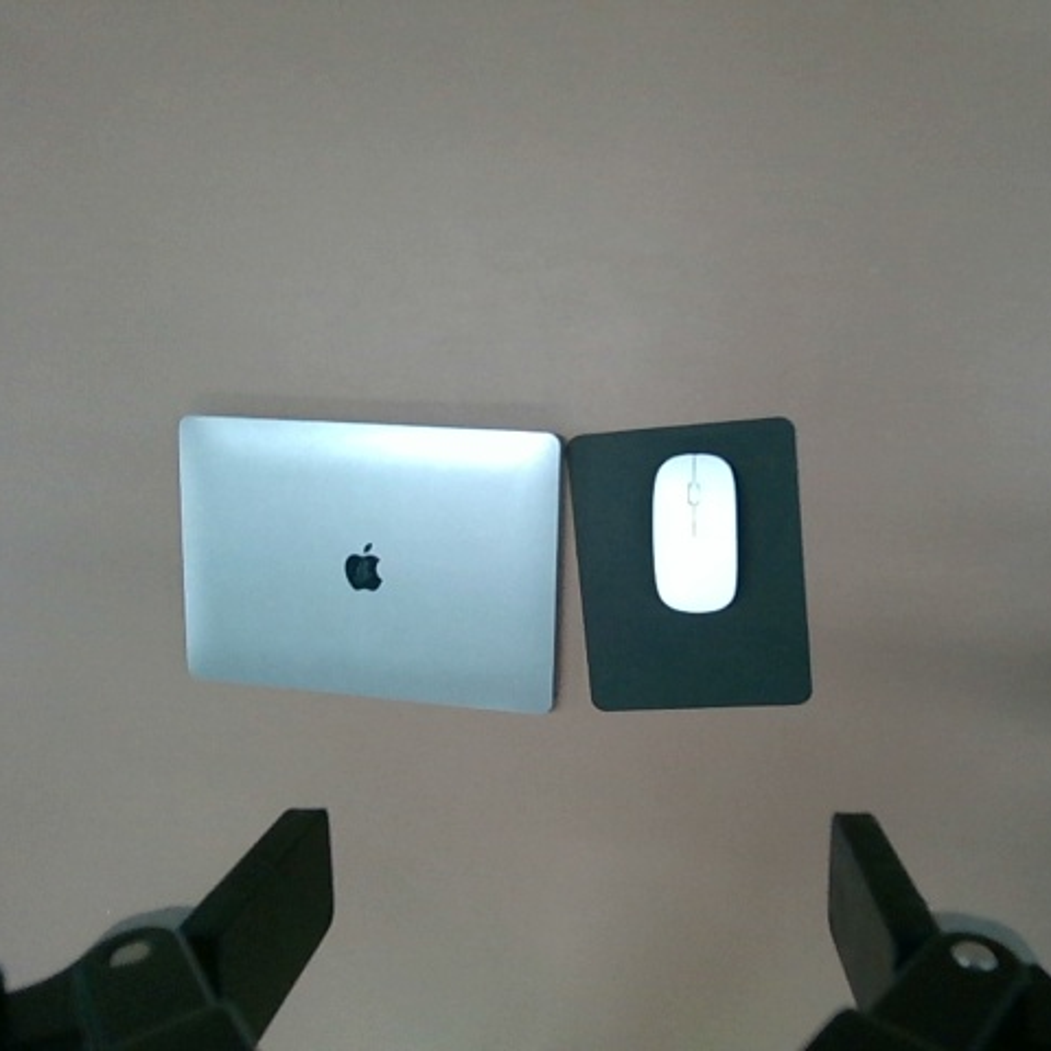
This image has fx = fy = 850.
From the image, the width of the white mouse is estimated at 58 mm.
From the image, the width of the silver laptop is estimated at 208 mm.
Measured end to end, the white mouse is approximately 111 mm.
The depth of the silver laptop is 643 mm.
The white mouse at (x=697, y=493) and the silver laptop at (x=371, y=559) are 253 mm apart.
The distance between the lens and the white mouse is 590 mm.
